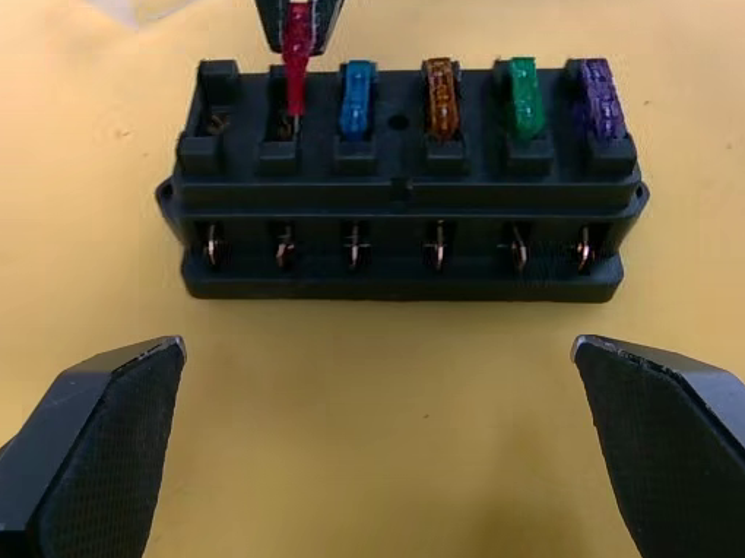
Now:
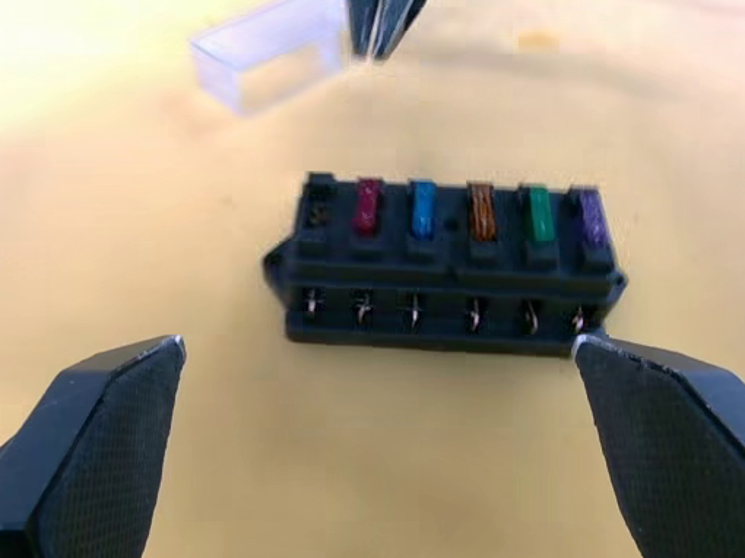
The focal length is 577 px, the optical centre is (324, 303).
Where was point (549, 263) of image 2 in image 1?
[540, 166]
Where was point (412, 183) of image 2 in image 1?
[343, 66]
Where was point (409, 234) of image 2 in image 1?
[338, 135]
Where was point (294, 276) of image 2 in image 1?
[185, 207]
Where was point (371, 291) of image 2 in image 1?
[292, 222]
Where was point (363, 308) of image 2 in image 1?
[282, 247]
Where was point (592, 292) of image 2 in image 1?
[603, 205]
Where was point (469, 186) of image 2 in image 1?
[424, 64]
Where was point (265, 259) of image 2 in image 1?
[159, 191]
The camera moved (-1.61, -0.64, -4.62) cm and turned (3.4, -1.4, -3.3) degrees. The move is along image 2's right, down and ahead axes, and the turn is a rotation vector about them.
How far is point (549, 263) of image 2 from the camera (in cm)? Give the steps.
Match in image 1: (540, 166)
Lens distortion: small
Without the rotation = (540, 166) rotated by (-3.4, 1.4, 3.3) degrees = (560, 214)
Disparity in y = 214 - 263 = -49 px
Pixels from centre = 214 - 303 = -89 px
Depth = (focal length * move down - pixels from centre * move ahead) / disparity = (577 * (-0.64) - (-89) * (-4.62)) / (-49) = (-369.28 - 411.18) / (-49) = -780.46 / (-49) = 15.9 cm
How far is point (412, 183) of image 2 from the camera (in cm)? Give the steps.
Match in image 1: (343, 66)
Lens distortion: small
Without the rotation = (343, 66) rotated by (-3.4, 1.4, 3.3) degrees = (369, 107)
Disparity in y = 107 - 183 = -76 px
Pixels from centre = 107 - 303 = -196 px
Depth = (focal length * move down - pixels from centre * move ahead) / disparity = (577 * (-0.64) - (-196) * (-4.62)) / (-76) = (-369.28 - 905.52) / (-76) = -1274.8 / (-76) = 16.8 cm
